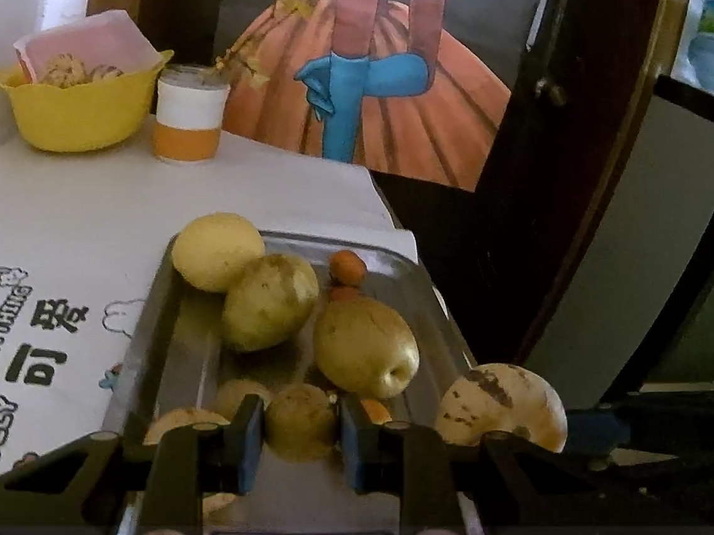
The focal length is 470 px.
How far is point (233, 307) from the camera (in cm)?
26.8
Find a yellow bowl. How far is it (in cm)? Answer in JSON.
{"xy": [88, 116], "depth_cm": 43.4}
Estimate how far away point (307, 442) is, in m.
0.134
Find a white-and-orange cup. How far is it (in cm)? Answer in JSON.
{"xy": [189, 93], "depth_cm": 46.2}
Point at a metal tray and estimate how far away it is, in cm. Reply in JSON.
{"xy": [175, 363], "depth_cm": 26.4}
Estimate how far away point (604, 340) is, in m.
0.705
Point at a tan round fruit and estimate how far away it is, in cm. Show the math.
Location: (210, 252)
Edges: (185, 279), (246, 219)
Span in pixels = √((246 − 185)² + (279 − 219)²) = 86 px
Physical span ≈ 5.8 cm
Depth = focal length × physical span / span in pixels = 470 × 5.8 / 86 = 31.7 cm
